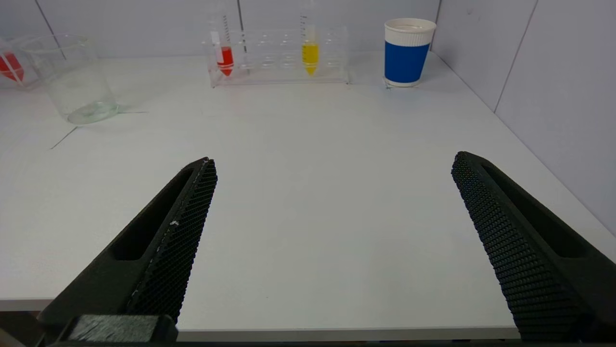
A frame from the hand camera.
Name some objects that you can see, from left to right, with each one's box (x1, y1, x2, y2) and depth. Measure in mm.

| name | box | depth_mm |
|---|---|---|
| clear glass beaker | [21, 34, 118, 125] | 406 |
| clear test tube rack | [204, 27, 349, 88] | 625 |
| tube with red liquid | [210, 1, 234, 76] | 496 |
| tube with yellow liquid | [300, 0, 319, 76] | 507 |
| blue and white cup | [385, 18, 436, 87] | 463 |

